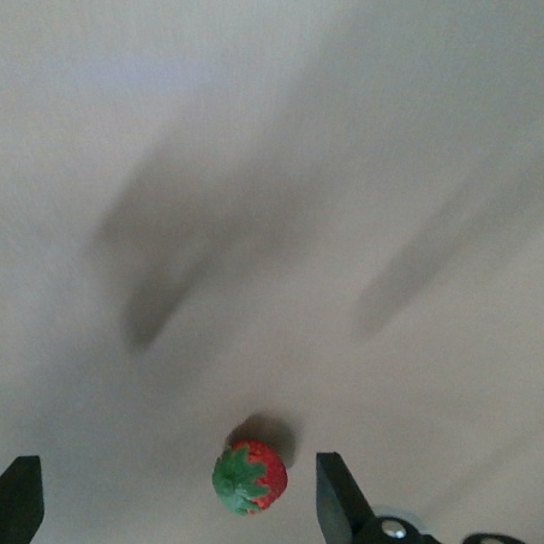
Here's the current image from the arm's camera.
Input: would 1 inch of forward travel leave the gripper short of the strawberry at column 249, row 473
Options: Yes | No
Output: Yes
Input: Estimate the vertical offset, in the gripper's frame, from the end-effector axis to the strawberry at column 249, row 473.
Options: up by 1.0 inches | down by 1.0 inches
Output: down by 1.0 inches
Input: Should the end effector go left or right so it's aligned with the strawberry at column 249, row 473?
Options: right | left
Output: right
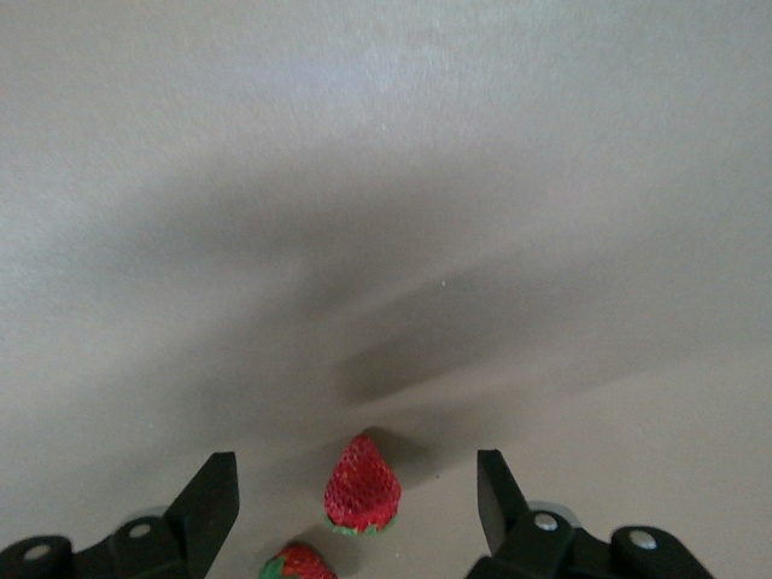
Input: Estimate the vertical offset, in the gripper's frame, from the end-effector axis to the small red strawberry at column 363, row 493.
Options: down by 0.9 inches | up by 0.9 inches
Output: down by 0.9 inches
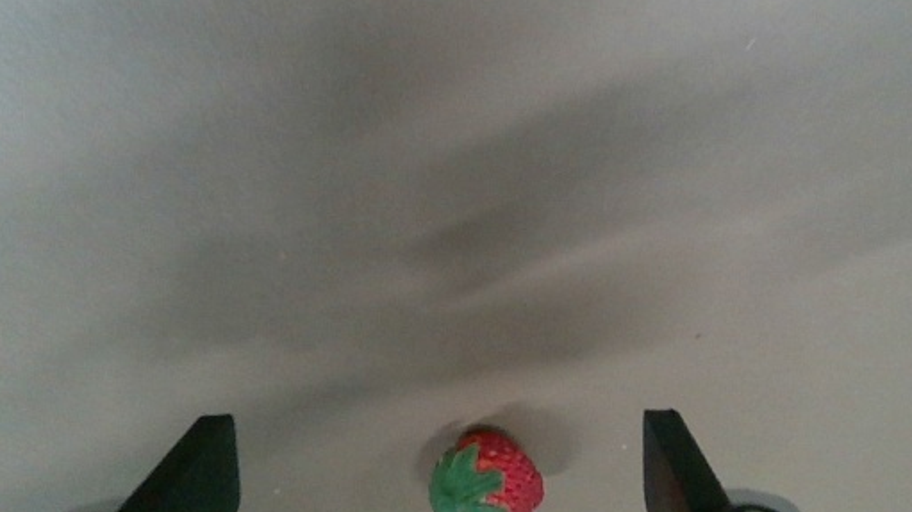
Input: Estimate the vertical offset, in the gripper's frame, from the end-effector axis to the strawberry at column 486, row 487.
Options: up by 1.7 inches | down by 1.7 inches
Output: down by 1.7 inches
